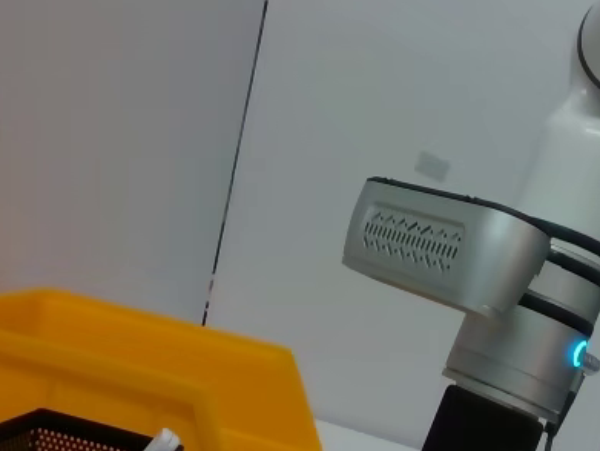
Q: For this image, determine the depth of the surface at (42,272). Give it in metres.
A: It's roughly 0.685 m from the lens.
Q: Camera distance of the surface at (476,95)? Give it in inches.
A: It's about 33.5 in away.
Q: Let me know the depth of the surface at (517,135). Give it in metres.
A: About 0.840 m from the camera.
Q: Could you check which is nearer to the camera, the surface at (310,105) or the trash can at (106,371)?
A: The trash can at (106,371) sits closer.
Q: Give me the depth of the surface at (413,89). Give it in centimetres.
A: 87.1 cm, roughly.
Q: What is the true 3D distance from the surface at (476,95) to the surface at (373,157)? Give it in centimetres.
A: Somewhere around 11.2 cm.
